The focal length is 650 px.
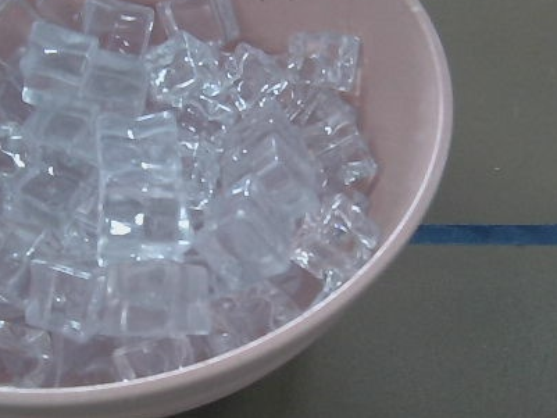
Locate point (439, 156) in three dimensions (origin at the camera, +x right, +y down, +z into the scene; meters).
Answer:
(0.041, -0.013, 0.170)

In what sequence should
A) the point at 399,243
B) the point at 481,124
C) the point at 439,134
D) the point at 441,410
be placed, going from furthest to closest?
the point at 481,124 → the point at 441,410 → the point at 439,134 → the point at 399,243

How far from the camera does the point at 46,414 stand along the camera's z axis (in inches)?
5.27

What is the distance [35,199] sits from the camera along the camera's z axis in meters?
0.193

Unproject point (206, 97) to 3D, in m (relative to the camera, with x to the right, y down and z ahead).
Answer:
(-0.026, -0.039, 0.231)

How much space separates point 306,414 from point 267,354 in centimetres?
9.7

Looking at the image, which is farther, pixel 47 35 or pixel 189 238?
pixel 47 35

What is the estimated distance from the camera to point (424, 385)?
234 mm

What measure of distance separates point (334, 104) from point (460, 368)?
10.6cm

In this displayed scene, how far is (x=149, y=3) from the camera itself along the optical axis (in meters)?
0.266

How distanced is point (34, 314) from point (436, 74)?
0.130 meters

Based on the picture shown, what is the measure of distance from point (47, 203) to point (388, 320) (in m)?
0.132

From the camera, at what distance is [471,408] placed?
0.754 ft

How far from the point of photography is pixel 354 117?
228 mm

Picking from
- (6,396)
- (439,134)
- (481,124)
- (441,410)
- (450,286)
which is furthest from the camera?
(481,124)

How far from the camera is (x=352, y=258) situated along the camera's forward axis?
0.595ft

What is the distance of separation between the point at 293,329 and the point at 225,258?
54 millimetres

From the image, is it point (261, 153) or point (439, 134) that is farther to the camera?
point (261, 153)

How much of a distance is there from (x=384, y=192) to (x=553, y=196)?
0.408ft

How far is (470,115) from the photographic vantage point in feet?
1.041

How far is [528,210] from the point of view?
0.285 metres

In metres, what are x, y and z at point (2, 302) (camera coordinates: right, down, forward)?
(-0.077, 0.026, 0.173)

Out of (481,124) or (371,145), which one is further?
(481,124)
